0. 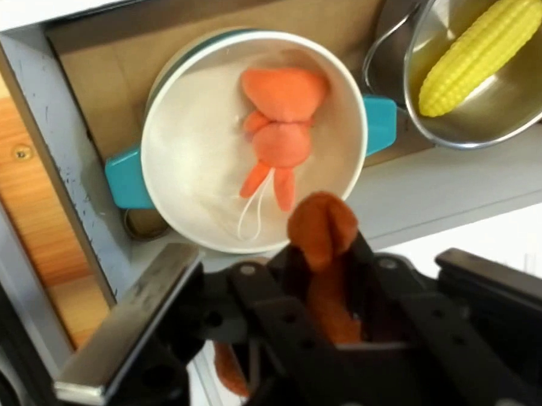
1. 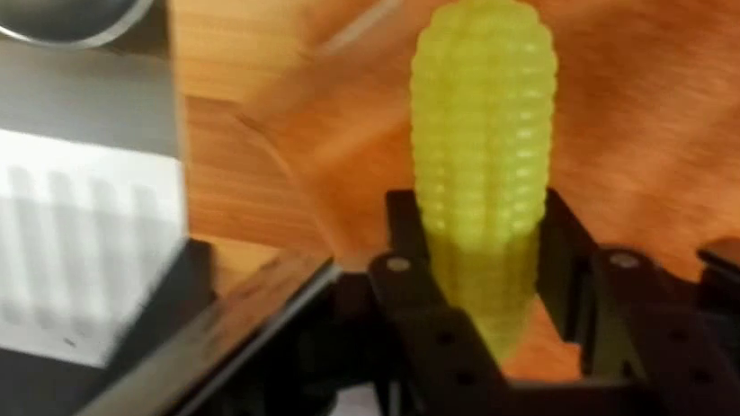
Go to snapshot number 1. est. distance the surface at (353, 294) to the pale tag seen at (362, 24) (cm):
11.2
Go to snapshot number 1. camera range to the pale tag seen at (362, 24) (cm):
21.0
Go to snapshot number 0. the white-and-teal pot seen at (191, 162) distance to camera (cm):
27.8
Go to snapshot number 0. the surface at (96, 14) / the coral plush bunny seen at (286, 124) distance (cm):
12.3
